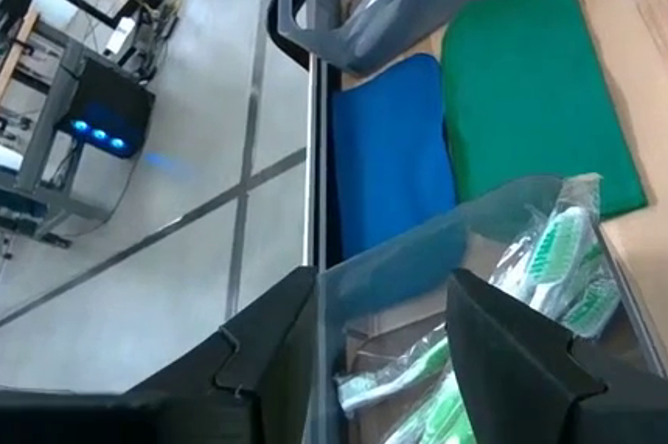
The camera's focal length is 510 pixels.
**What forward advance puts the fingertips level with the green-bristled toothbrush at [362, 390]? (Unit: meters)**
0.148 m

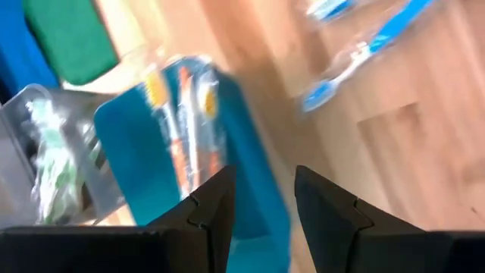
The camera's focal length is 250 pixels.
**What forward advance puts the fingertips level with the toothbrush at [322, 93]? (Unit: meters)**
0.113 m

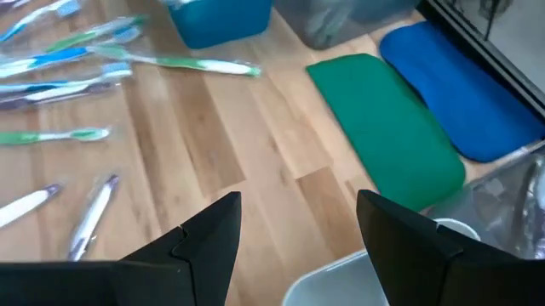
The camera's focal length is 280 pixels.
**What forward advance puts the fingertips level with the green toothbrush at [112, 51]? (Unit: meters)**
0.252 m

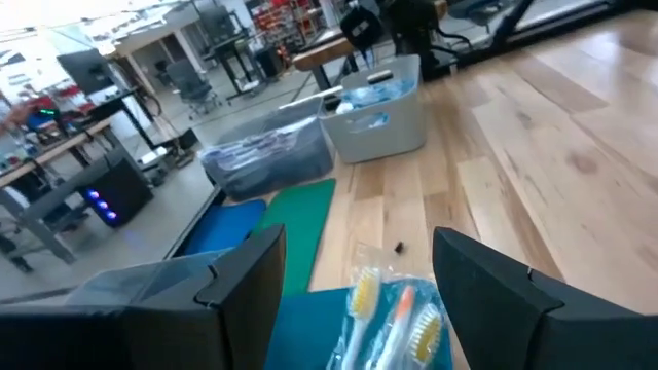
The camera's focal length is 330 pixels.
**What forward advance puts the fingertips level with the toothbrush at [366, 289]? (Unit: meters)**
0.064 m

